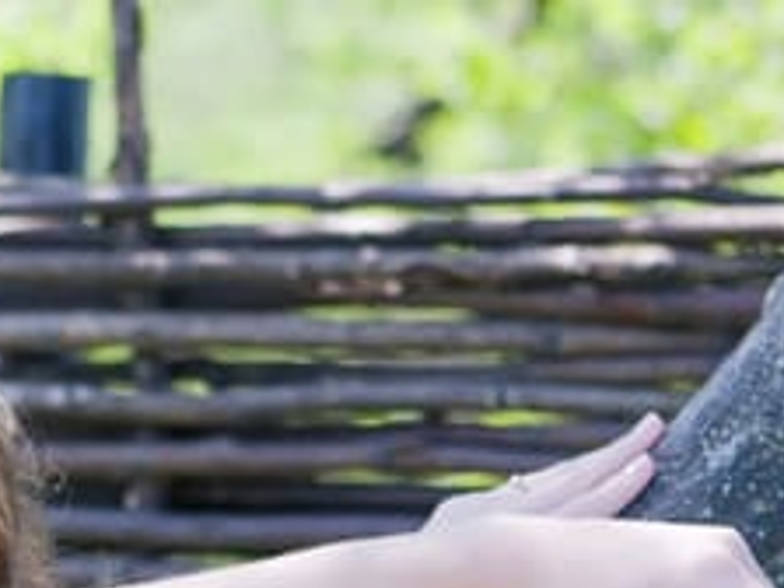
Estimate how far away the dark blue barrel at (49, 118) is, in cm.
415.6
